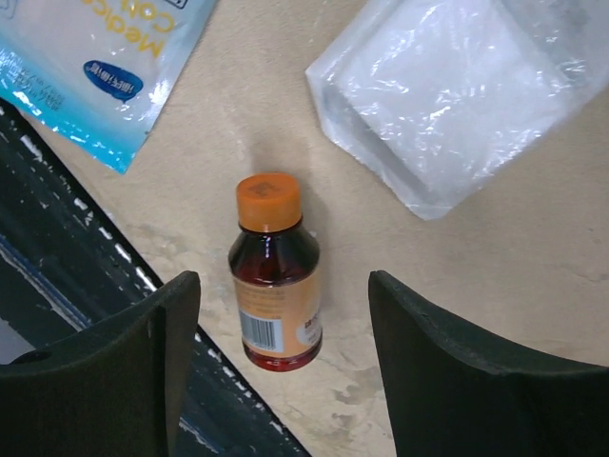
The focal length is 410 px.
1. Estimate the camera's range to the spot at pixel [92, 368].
0.066 m
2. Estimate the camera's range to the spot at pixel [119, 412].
0.076 m
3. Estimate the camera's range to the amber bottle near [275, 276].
0.185 m
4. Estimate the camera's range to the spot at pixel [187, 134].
0.197 m
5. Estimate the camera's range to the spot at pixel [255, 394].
0.299 m
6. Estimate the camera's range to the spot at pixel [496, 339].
0.087 m
